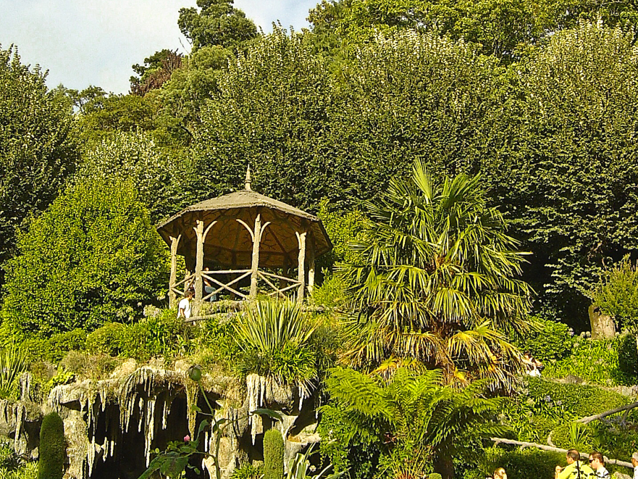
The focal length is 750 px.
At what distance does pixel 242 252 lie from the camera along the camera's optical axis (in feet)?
72.5

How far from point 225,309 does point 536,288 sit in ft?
33.7

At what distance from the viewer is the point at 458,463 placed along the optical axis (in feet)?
43.1

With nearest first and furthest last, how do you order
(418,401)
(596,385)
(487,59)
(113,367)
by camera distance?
(418,401)
(113,367)
(596,385)
(487,59)

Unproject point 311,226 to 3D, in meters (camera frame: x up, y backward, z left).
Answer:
(0.31, -17.98, 0.19)

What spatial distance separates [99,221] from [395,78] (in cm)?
999

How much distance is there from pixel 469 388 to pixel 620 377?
26.8 feet

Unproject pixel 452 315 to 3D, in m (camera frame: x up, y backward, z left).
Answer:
(-1.26, -12.45, -2.23)

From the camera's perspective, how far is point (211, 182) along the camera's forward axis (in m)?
23.6

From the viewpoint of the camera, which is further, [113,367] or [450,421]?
[113,367]

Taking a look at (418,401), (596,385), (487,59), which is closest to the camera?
(418,401)

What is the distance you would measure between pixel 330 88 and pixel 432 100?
3.92 meters

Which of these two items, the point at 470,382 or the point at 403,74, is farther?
the point at 403,74

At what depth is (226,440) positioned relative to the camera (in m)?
14.2

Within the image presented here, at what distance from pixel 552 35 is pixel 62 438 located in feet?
68.6

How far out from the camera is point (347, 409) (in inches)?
435

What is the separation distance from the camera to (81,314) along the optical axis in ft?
64.3

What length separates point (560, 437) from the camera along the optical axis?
46.3ft

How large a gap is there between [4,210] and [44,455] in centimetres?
1467

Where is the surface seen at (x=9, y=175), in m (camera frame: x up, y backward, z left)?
(1.91, -22.53, 9.15)

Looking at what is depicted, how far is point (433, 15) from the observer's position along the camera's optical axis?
29.9 meters

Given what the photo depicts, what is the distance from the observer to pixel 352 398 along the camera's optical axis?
10694 millimetres

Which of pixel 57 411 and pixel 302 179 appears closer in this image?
pixel 57 411
